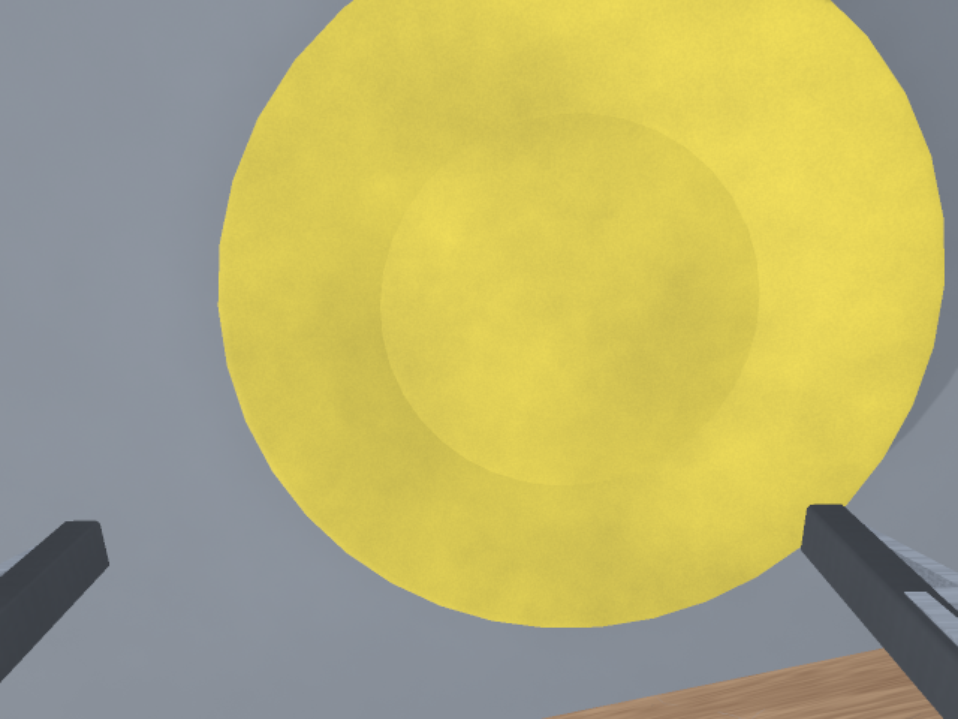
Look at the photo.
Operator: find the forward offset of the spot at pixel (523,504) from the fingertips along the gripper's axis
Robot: 12.1 cm from the fingertips.
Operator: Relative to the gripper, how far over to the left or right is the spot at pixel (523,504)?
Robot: Just about 2.1 cm right.
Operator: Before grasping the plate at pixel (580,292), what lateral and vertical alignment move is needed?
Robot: Just 3.9 cm right and 1.4 cm up.
